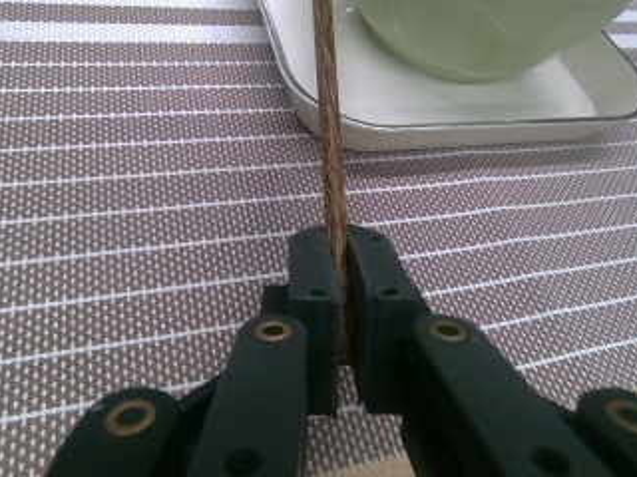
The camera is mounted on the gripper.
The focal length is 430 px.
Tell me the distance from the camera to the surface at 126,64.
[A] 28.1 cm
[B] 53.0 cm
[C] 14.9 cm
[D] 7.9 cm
C

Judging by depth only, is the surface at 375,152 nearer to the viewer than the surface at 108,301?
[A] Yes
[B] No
B

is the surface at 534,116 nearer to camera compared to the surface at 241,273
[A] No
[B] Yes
A

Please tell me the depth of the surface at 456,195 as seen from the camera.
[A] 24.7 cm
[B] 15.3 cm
B

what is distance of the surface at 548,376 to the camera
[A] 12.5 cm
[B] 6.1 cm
A

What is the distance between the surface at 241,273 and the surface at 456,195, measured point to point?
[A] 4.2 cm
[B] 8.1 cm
B

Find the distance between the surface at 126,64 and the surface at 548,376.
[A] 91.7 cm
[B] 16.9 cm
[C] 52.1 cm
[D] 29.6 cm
B

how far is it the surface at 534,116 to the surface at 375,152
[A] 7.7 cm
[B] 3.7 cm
A

